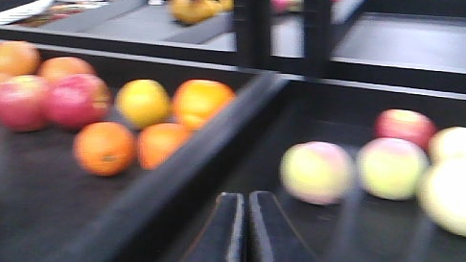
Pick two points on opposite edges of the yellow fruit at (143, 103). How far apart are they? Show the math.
True size ≈ 7.8 cm
Edges: (127, 119), (161, 86)
Apparent size = √((161 − 127)² + (119 − 86)²) = 47 px
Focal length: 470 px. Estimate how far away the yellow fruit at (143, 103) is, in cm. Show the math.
Depth = focal length × true size ÷ apparent size = 470 × 7.8 ÷ 47 = 78.0 cm
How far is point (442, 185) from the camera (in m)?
0.524
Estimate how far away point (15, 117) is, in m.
0.774
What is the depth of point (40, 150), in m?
0.751
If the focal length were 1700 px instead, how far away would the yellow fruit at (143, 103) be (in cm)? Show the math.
Depth = focal length × true size ÷ apparent size = 1700 × 7.8 ÷ 47 = 282.1 cm
